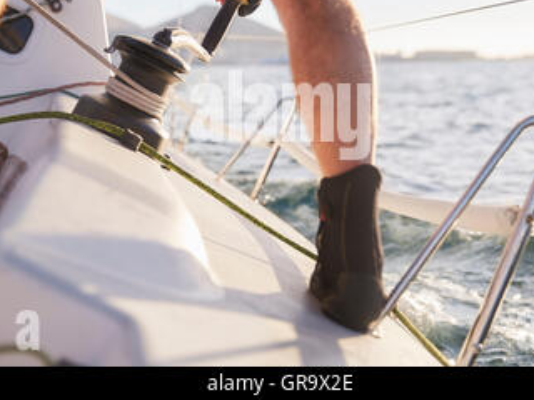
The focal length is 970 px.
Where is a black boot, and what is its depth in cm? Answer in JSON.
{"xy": [349, 249], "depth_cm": 120.5}
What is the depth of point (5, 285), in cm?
95.0
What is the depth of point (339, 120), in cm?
123.2
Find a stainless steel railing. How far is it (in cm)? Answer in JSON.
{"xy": [531, 195], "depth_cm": 124.5}
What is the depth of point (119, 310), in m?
0.942
